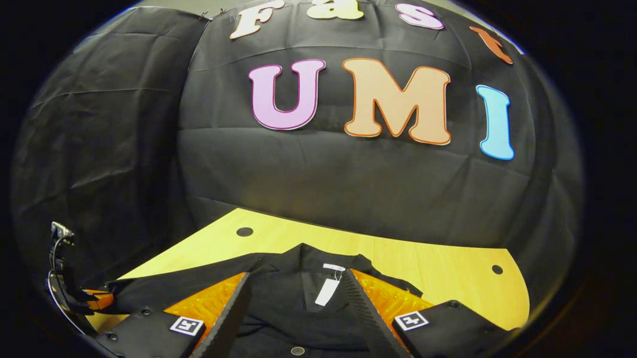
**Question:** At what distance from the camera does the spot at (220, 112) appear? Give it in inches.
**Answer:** It's 29.8 inches away.

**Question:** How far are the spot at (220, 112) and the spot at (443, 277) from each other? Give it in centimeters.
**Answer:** The distance is about 105.6 centimeters.

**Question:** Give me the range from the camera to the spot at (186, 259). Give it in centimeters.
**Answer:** That's 40.3 centimeters.

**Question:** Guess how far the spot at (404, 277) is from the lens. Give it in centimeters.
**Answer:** Close to 41.0 centimeters.

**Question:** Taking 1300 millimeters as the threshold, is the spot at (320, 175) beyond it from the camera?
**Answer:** No.

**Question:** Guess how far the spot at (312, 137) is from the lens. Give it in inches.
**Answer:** Roughly 26.9 inches from the viewpoint.

